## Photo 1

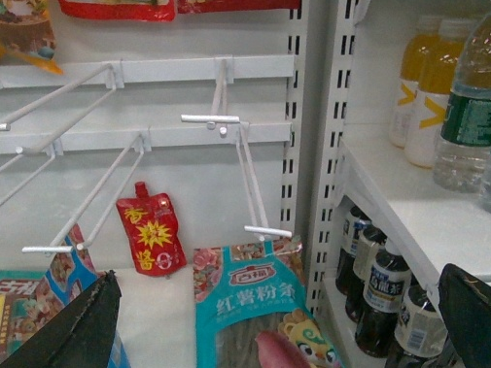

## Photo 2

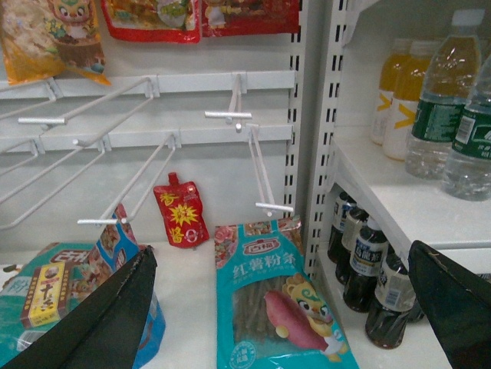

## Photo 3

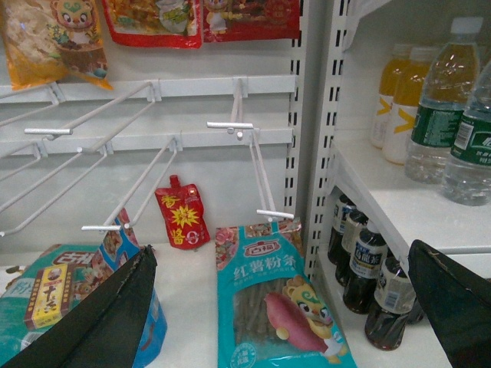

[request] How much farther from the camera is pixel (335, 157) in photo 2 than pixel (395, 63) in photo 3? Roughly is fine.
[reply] 0.10 metres
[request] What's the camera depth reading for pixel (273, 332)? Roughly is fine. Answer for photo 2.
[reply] 0.46 metres
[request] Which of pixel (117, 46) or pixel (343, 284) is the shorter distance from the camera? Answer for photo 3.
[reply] pixel (117, 46)
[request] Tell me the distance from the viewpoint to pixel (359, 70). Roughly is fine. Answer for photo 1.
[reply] 0.60 metres
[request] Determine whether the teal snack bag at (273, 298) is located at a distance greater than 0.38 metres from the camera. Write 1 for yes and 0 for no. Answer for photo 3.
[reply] 1
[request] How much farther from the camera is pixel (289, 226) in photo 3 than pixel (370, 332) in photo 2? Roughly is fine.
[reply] 0.17 metres
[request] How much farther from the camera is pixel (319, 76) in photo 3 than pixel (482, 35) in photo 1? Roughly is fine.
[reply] 0.19 metres
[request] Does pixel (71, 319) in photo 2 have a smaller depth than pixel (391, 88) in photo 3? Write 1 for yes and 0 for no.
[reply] 1
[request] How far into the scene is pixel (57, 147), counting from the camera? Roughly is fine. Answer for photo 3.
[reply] 0.57 metres
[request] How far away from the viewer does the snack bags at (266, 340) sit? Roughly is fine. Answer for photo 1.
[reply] 0.51 metres
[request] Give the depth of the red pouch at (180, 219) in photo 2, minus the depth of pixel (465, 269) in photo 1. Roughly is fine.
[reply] 0.33 metres
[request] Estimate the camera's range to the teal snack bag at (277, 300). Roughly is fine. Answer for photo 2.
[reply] 0.50 metres
